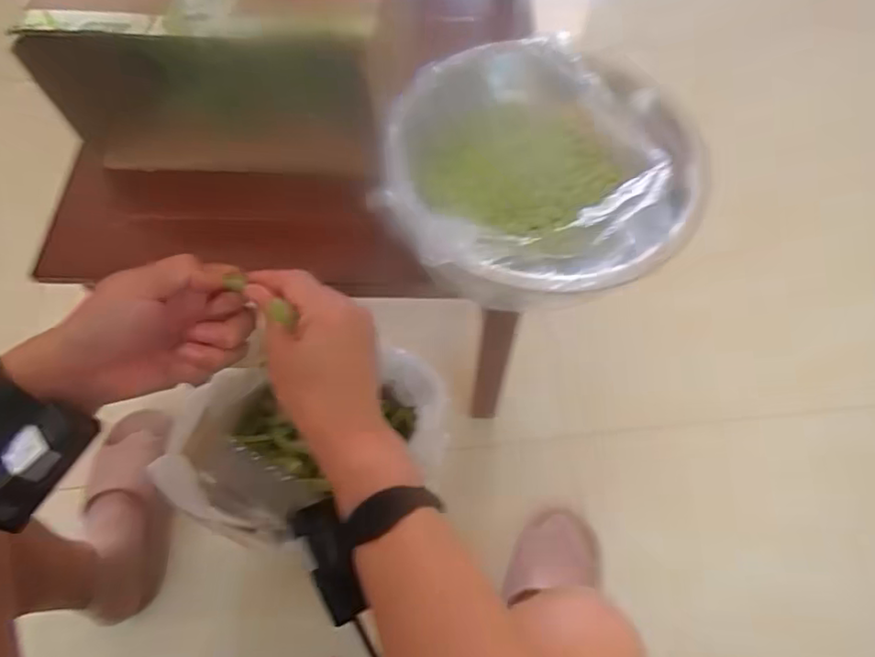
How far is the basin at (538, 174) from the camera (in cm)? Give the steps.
Edges: (379, 174), (703, 174)
Actual size ≈ 25.7 cm
Apparent size = 703 - 379 = 324 px
Focal length ≈ 600 px
Depth = focal length × actual size / apparent size = 600 × 25.7 / 324 = 47.6 cm
